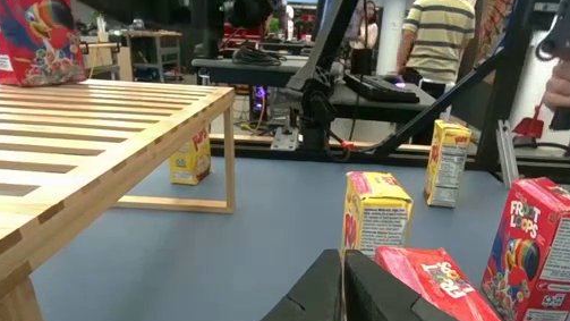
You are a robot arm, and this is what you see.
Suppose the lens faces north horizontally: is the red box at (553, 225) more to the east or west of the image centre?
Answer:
east
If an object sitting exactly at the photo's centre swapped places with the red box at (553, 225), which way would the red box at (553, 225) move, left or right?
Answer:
left
